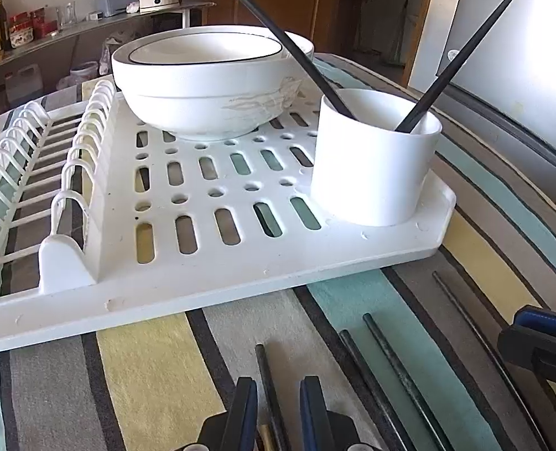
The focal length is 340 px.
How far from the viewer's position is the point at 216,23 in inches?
49.64

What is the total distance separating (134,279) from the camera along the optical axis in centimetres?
15.0

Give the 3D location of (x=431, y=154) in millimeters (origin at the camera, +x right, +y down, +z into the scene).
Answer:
(82, -42, 169)

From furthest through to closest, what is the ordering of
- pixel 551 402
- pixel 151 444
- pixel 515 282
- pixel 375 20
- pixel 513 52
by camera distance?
pixel 375 20 > pixel 513 52 > pixel 515 282 > pixel 551 402 > pixel 151 444

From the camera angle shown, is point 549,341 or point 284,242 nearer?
point 549,341

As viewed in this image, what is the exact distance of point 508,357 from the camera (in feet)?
0.404

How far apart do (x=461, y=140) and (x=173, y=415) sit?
38.3 centimetres

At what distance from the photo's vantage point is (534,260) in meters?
0.210

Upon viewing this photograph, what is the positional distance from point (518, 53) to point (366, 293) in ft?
2.967

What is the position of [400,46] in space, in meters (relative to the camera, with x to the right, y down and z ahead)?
(1.284, -2.036, 3.194)

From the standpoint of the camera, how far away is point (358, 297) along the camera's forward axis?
16.5 cm

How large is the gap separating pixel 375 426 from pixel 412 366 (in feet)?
0.118

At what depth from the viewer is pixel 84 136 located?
21.5cm

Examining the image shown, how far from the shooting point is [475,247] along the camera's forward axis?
0.683ft

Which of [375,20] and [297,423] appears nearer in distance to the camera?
[297,423]

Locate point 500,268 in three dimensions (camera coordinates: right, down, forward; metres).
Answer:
(0.152, 0.022, 0.196)

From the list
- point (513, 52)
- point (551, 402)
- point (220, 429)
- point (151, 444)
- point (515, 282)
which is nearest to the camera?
point (220, 429)

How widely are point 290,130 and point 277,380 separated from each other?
0.211m

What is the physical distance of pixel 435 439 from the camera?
11.1cm

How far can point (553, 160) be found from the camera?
67.2cm

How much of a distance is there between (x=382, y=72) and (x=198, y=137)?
3.351 meters

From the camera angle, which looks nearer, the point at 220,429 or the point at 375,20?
the point at 220,429

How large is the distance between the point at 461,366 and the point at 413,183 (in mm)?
99
